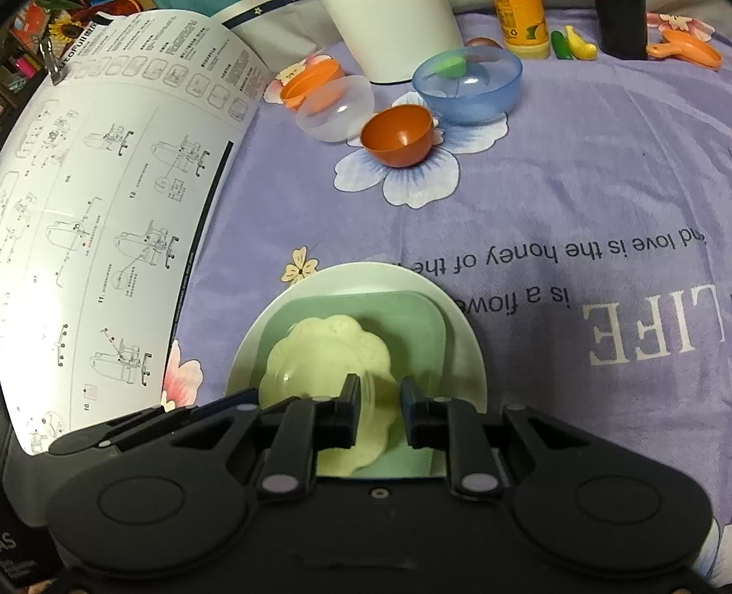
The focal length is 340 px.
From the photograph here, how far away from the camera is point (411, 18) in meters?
0.28

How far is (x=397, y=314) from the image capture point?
21.2 centimetres

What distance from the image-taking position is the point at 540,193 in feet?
0.73

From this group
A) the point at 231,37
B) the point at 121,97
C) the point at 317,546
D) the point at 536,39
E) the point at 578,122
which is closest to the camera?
the point at 317,546

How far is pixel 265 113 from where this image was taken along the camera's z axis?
1.421 ft

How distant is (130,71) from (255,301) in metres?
0.43

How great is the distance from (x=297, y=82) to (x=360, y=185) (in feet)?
0.86

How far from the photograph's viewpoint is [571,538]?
37mm

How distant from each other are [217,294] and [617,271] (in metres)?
0.35

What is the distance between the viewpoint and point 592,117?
22.7 cm

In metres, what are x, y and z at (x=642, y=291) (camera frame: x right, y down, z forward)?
(0.163, -0.007, 0.165)

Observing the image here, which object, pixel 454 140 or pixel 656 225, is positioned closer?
pixel 656 225

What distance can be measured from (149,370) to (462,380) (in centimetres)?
37.6

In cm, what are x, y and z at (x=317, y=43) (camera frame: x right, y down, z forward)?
(-10.6, -44.3, 45.2)

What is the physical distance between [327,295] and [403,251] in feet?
0.21

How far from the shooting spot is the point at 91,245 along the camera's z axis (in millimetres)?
304

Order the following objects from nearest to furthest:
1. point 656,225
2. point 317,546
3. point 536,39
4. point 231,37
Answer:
1. point 317,546
2. point 656,225
3. point 536,39
4. point 231,37

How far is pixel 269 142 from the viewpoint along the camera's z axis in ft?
1.30

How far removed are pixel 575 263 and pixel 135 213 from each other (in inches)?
18.37

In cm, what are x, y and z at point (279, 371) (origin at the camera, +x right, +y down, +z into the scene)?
(-5.5, 3.9, 18.2)

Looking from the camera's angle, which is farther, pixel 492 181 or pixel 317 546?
pixel 492 181

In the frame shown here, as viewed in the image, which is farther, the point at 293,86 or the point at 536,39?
the point at 293,86

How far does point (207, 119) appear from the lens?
404 millimetres
